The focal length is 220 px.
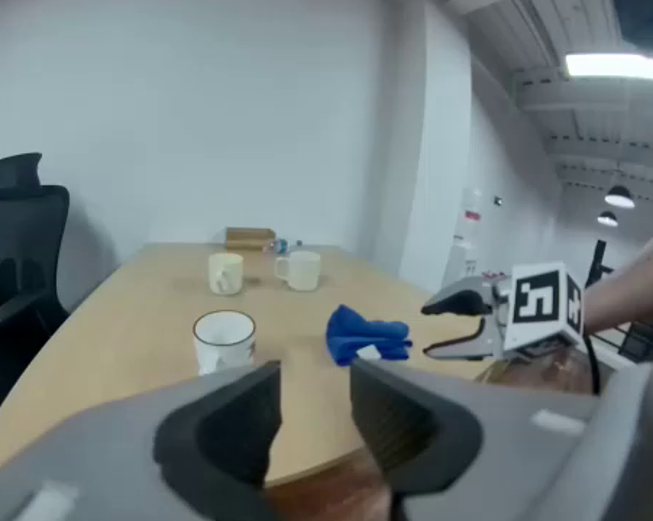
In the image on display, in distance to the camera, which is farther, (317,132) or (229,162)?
(317,132)

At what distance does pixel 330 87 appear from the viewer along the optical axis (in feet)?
3.264

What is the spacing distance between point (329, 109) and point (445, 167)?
769 mm

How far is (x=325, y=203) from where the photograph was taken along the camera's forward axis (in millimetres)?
1181

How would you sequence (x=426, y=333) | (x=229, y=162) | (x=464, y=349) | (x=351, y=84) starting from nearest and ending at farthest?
(x=464, y=349), (x=426, y=333), (x=229, y=162), (x=351, y=84)

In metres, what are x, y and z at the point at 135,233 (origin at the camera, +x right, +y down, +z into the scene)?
(-0.877, -0.122, 0.783)

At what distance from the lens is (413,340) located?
436 mm

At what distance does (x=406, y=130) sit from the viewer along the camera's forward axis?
3.801 ft

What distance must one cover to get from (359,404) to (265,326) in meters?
0.346

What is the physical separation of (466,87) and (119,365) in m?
2.086

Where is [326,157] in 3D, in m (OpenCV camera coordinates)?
(0.007, -0.558, 1.107)

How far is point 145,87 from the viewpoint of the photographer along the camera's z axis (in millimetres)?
608

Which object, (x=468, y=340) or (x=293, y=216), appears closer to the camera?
(x=468, y=340)

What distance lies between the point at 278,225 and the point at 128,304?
2.661 ft

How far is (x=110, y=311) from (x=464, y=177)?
1820 mm

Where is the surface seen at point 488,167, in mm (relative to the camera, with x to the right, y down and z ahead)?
(1770, -987, 1991)

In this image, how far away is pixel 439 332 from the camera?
0.480 meters

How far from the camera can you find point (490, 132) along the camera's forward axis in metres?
1.882

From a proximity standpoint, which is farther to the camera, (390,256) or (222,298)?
(390,256)

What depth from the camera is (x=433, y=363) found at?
366 millimetres

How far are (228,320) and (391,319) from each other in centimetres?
38.5

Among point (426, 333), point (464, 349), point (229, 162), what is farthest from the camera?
point (229, 162)

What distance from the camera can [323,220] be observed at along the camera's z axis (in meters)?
1.205
